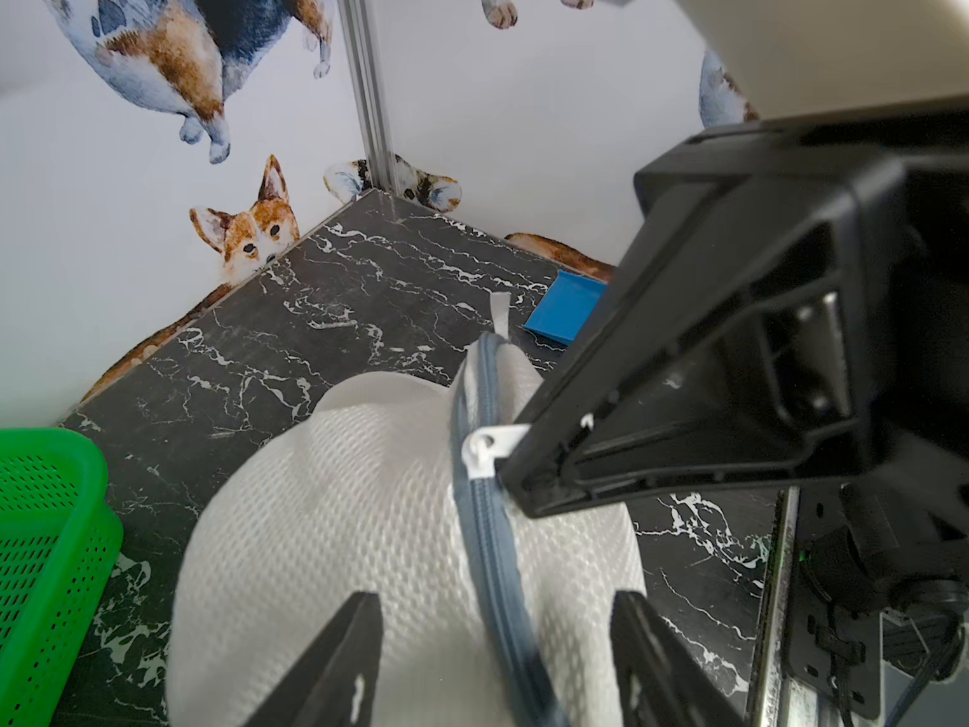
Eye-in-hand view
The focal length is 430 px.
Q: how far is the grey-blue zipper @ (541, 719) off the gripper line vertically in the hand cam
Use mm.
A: 23 mm down
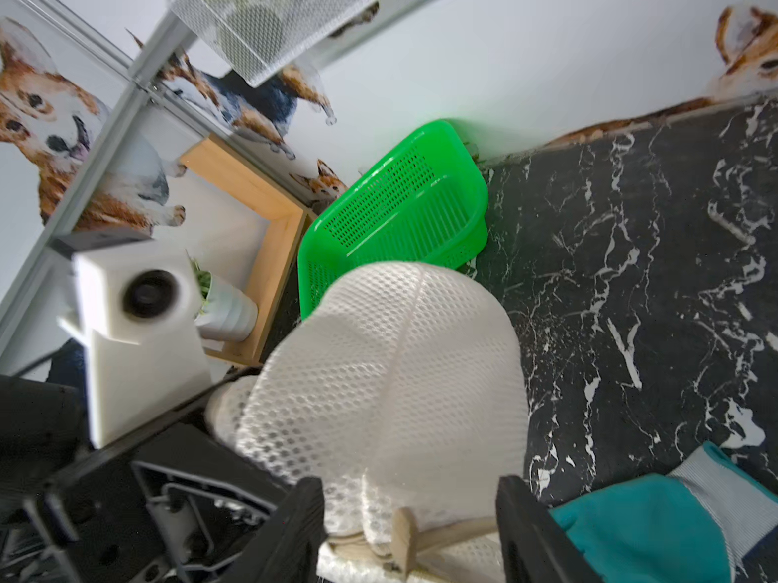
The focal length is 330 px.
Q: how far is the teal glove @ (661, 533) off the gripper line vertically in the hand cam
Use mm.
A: 226 mm down
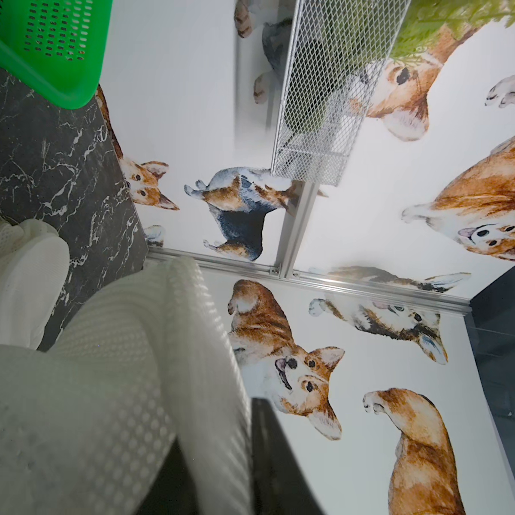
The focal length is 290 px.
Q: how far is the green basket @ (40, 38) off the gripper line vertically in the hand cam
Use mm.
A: 146 mm up
